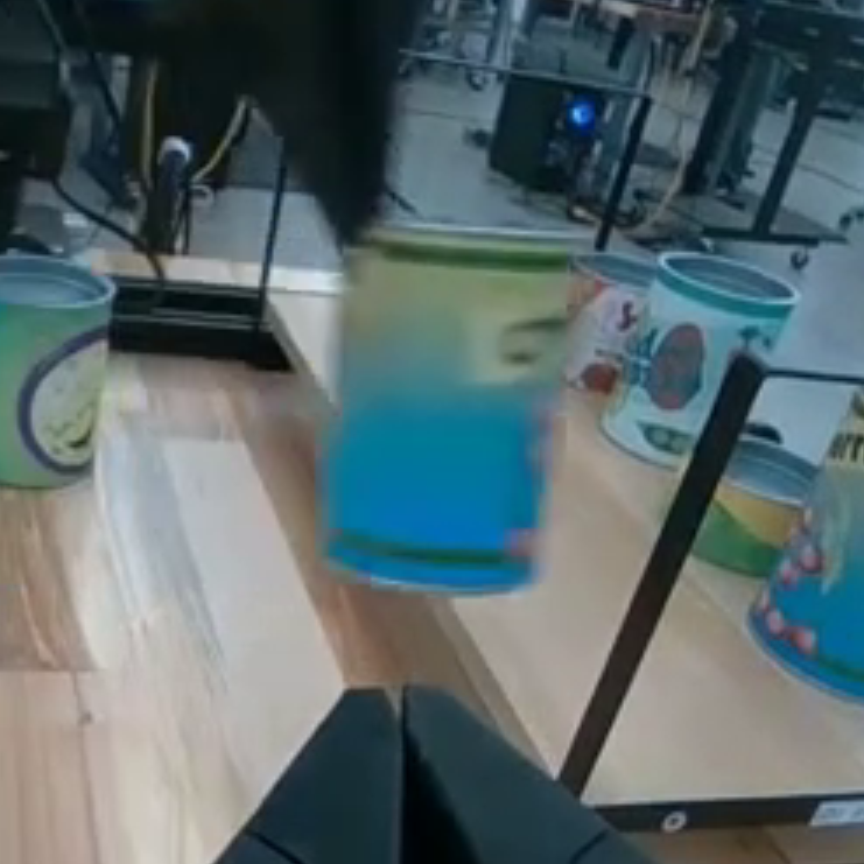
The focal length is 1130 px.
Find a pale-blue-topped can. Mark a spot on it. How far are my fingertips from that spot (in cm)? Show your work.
Where the fingertips would meet: at (388, 739), depth ≈ 10.9 cm
Pale-blue-topped can: at (36, 299), depth ≈ 47.7 cm
Forward = object depth − fingertip depth = 47.7 − 10.9 = 36.8 cm
Right of the fingertips ≈ -11.4 cm
Down from the fingertips ≈ -12.4 cm
Total distance = √(forward² + right² + down²) = √(36.8² + (-11.4)² + (-12.4)²) = 40.5 cm
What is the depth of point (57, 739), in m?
0.372
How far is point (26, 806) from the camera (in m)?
0.344
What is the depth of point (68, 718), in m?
0.381
